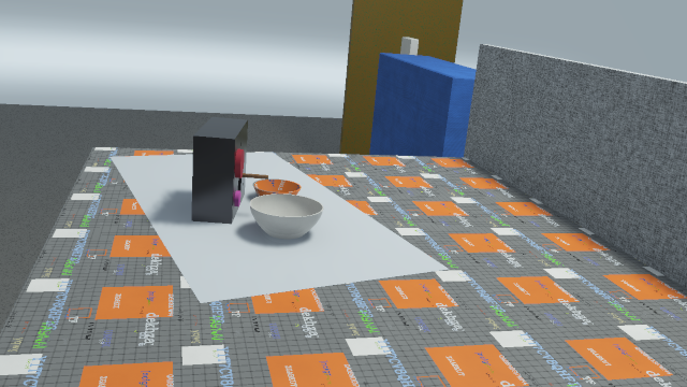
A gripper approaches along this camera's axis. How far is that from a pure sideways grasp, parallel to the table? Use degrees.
17

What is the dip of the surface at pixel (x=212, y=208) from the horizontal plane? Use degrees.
90

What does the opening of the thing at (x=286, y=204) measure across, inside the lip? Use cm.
10.8

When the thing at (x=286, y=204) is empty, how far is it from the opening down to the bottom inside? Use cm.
4.2

